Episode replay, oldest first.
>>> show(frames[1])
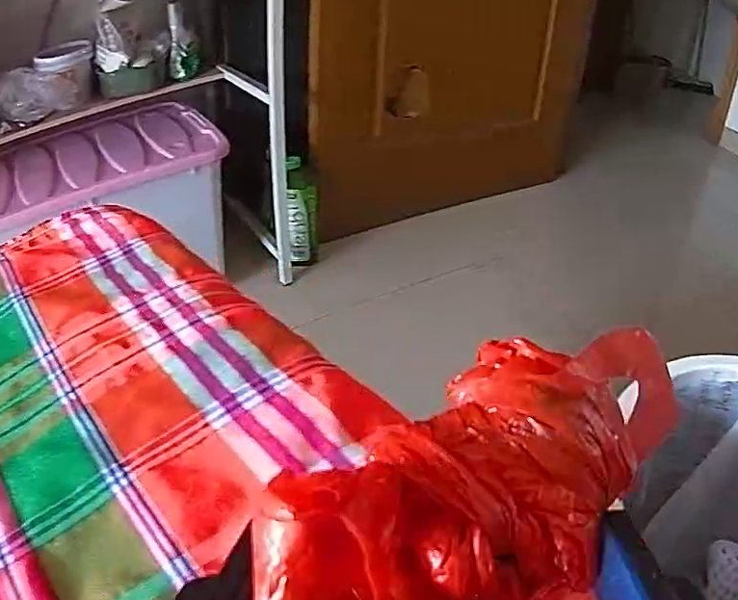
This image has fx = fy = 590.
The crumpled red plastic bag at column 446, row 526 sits 9.1 centimeters from the camera.
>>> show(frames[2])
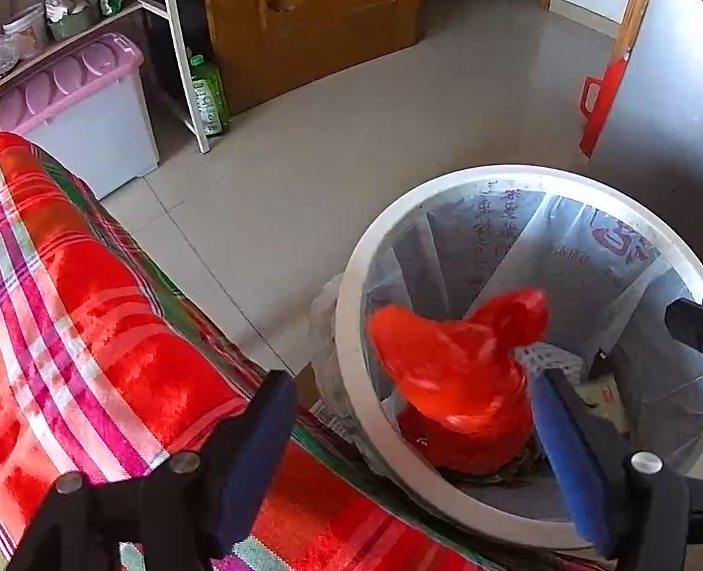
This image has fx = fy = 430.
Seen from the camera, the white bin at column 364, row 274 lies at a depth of 22.4 centimeters.
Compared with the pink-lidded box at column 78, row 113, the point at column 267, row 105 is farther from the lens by 42.4 centimeters.
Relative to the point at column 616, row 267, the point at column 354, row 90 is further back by 92.9 centimeters.
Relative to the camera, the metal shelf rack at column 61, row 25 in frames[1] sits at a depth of 104.2 centimeters.
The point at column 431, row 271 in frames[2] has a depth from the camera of 30.1 centimeters.
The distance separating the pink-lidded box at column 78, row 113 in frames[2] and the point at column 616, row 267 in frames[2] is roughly 99.0 centimeters.
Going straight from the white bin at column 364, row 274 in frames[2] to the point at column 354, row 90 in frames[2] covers 113.7 centimeters.
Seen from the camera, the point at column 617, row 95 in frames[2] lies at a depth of 49.0 centimeters.
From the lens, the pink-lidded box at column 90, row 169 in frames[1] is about 93.9 centimeters away.
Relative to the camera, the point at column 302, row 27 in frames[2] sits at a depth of 106.3 centimeters.
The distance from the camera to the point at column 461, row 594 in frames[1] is 8.5 centimeters.
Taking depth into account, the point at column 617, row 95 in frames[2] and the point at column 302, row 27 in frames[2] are 91.0 centimeters apart.
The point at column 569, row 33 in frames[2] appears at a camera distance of 164.3 centimeters.
